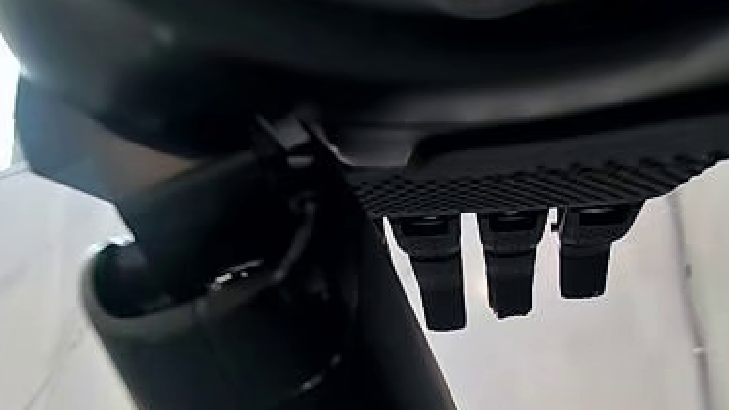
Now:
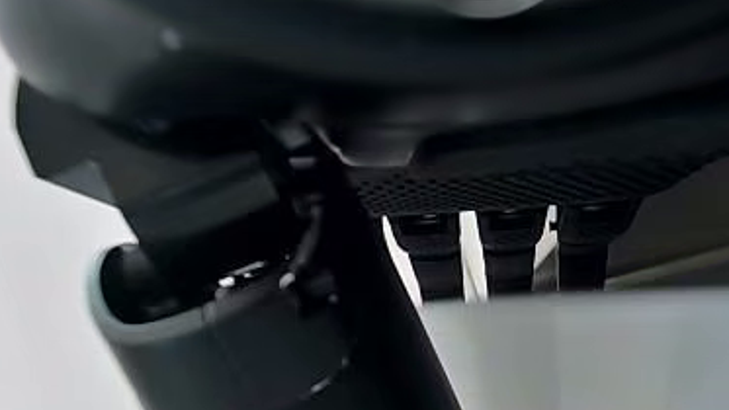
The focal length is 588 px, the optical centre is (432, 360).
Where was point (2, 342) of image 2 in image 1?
out of view
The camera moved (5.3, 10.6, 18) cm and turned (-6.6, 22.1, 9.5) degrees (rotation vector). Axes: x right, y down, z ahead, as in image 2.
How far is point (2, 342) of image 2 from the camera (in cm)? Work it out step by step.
Match in image 1: out of view, so can't triangulate
Depth by eye ≈ 47.5 cm
